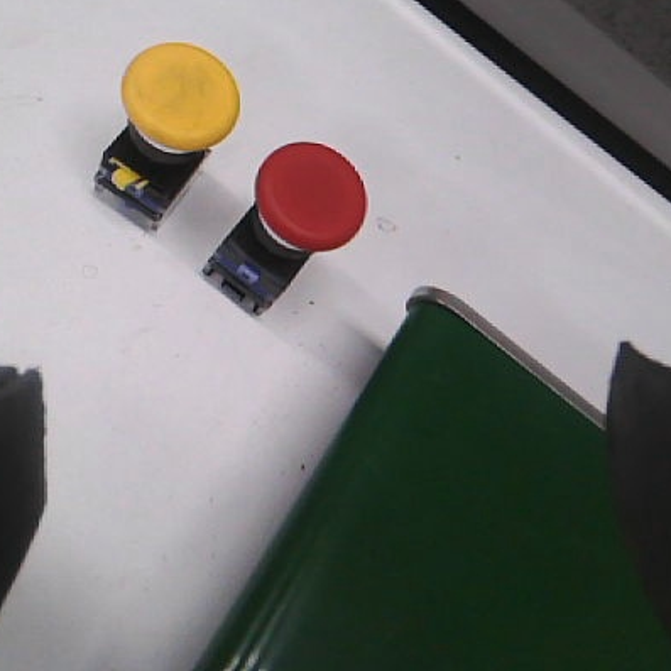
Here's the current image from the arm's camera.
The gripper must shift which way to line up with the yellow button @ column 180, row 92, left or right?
Left
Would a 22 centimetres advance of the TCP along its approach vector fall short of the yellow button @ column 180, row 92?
No
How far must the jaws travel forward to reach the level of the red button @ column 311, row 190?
16.1 centimetres
